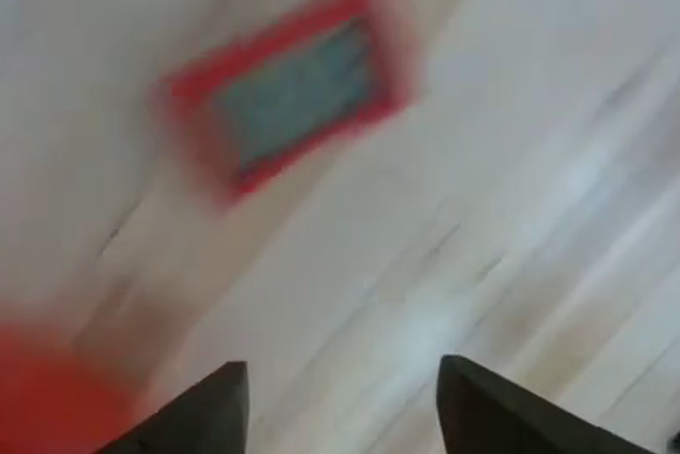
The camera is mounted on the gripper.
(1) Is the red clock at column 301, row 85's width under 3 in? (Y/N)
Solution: Y
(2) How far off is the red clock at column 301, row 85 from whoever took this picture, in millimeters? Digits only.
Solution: 145
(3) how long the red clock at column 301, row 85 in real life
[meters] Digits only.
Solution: 0.069
